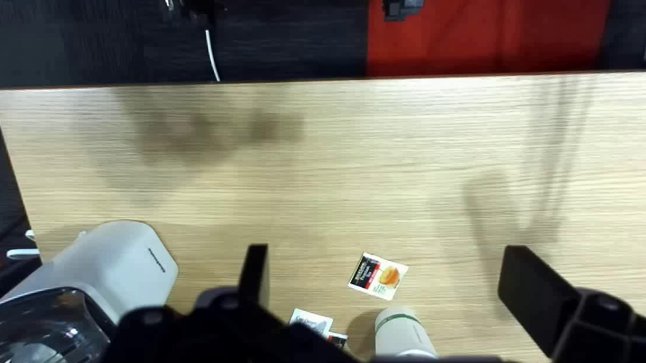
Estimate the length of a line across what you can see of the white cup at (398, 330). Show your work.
Real size ~ 6.4 cm
Edges: (375, 330), (426, 332)
Apparent size = sqrt((426 - 375)**2 + (332 - 330)**2) = 51 px
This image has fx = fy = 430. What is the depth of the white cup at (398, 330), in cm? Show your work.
Depth = focal length * real size / apparent size = 430 * 6.4 / 51 = 54.0 cm
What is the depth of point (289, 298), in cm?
59.8
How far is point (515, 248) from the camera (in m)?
0.148
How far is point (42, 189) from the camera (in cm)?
54.6
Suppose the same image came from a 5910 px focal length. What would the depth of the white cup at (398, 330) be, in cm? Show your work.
Depth = focal length * real size / apparent size = 5910 * 6.4 / 51 = 741.6 cm
